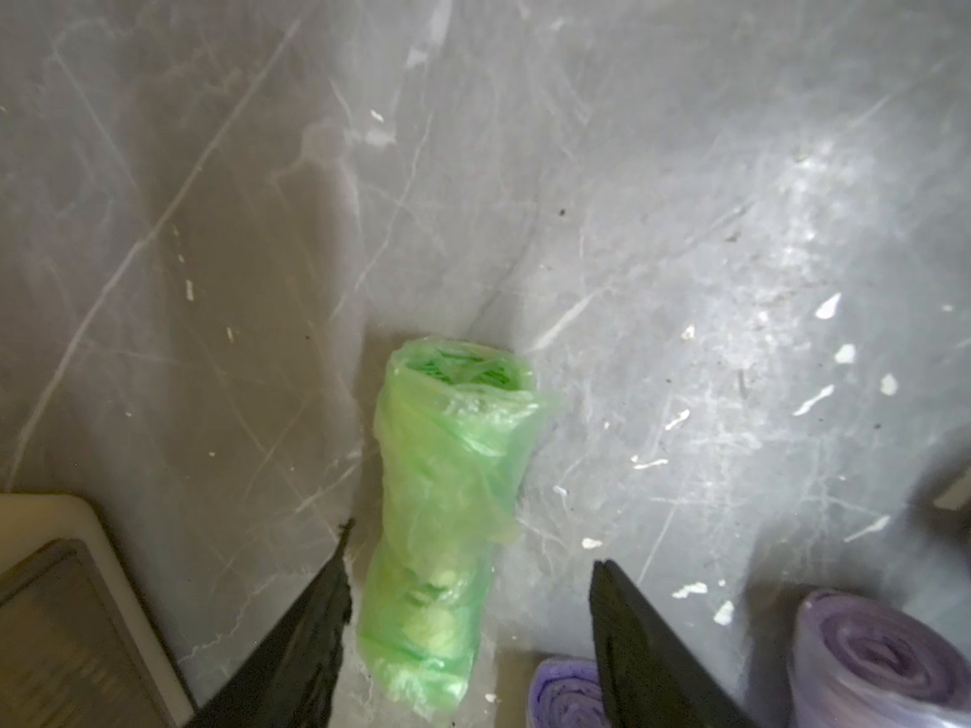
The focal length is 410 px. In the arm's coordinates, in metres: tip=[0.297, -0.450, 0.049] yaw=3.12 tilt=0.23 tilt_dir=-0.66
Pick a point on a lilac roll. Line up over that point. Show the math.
Lilac roll: pixel (874, 671)
Where the gripper would land: (485, 482)
Gap right in the image ~ 0.107 m
Gap up in the image ~ -0.032 m
Image right, in the arm's axes = (cos(yaw), sin(yaw)) = (cos(3.12), sin(3.12)) = (-1.000, 0.022)
Image up, in the arm's axes = (-sin(yaw), cos(yaw)) = (-0.022, -1.000)
Move = gap right * image right + gap up * image up = 0.107 * (-1.000, 0.022) + (-0.032) * (-0.022, -1.000) = (-0.106, 0.034) m
New position = tip + move = (0.297, -0.450) + (-0.106, 0.034) = (0.191, -0.416) m
Length of the move = sqrt((-0.106)**2 + 0.034**2) = 0.111 m
Already lined up (within 0.02 m)? 0.111 >= 0.02, so no
